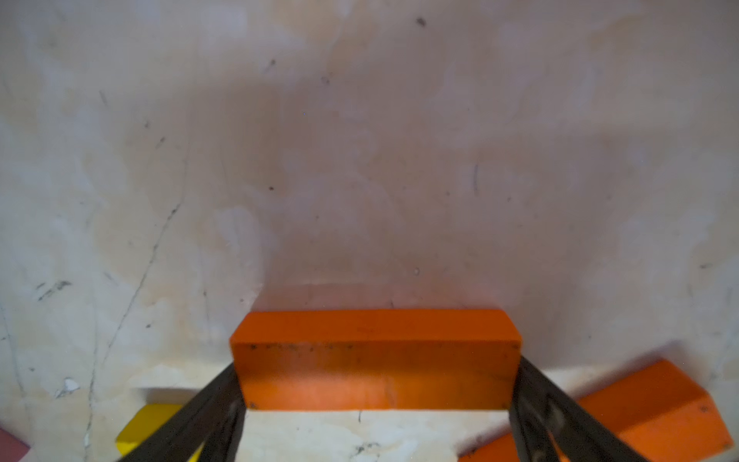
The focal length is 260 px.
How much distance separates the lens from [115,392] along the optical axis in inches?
4.25

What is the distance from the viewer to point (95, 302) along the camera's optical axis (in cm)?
9.5

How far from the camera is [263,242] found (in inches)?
3.39

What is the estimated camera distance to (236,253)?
0.287ft

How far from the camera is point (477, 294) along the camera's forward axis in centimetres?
9.0

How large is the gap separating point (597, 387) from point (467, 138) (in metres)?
0.106

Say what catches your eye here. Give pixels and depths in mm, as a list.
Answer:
- orange block (375, 360): 78 mm

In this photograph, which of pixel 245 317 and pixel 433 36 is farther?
pixel 245 317

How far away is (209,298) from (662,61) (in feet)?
0.497

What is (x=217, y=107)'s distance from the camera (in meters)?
0.074

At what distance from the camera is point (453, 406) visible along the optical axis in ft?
0.270

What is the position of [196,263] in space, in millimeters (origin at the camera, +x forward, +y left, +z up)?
(89, 60, -11)

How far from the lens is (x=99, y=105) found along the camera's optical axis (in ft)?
0.243

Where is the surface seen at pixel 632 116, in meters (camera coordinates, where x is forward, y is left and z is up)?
(0.072, -0.073, 0.029)

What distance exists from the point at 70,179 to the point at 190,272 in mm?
43

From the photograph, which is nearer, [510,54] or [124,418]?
[510,54]

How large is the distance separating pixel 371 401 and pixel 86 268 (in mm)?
107

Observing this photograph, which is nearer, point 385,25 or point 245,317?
point 385,25
